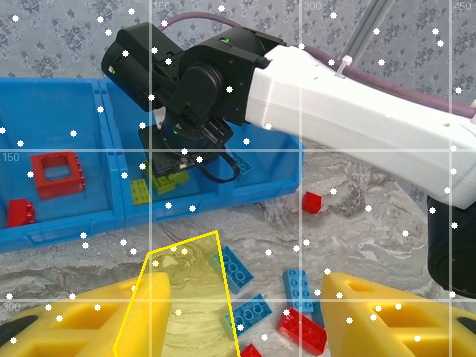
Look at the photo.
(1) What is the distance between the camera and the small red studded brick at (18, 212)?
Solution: ~14.7 in
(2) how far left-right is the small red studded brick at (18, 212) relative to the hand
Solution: 11.5 in to the left
